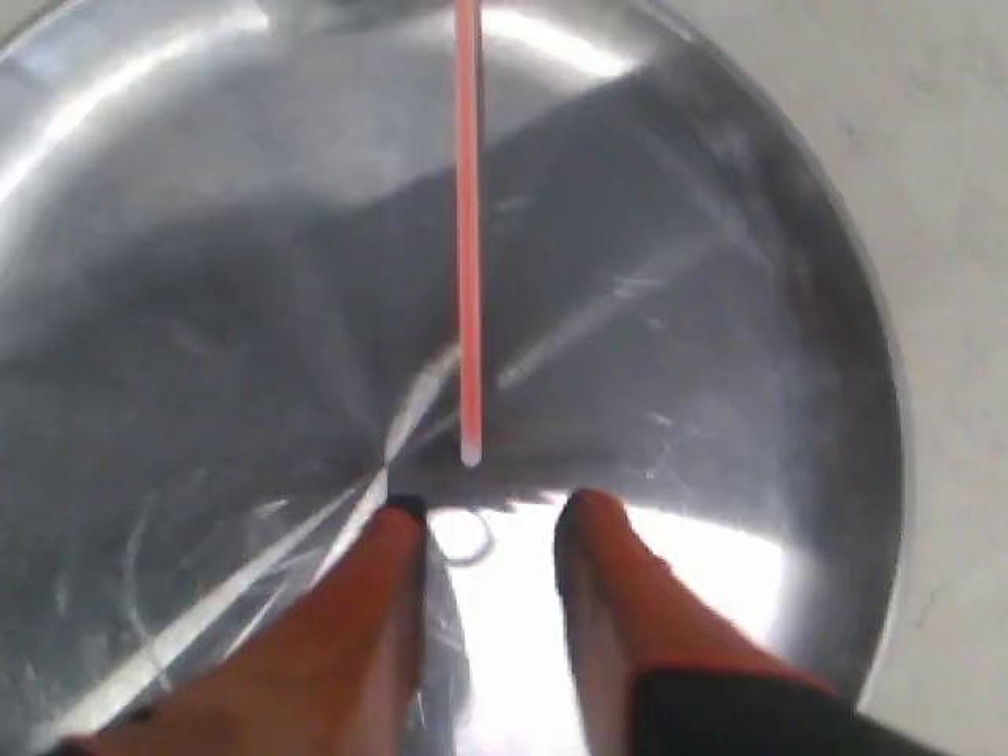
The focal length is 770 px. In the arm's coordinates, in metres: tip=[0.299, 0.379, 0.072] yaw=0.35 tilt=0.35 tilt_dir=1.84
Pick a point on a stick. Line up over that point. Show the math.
Stick: at (470, 237)
Where the gripper would land: (485, 467)
Error right in the picture ≈ -0.005 m
Error up in the picture ≈ 0.057 m
Picture right, in the arm's axes = (cos(yaw), sin(yaw)) = (cos(0.35), sin(0.35)) = (0.939, 0.343)
Picture up, in the arm's axes = (-sin(yaw), cos(yaw)) = (-0.343, 0.939)
Move = error right * picture right + error up * picture up = -0.005 * (0.939, 0.343) + 0.057 * (-0.343, 0.939) = (-0.024, 0.052) m
Goal = tip + move = (0.299, 0.379) + (-0.024, 0.052) = (0.275, 0.431) m
Distance to move = sqrt((-0.024)^2 + 0.052^2) = 0.057 m
Lined up before moving (within 0.02 m)? 0.057 >= 0.02, so no
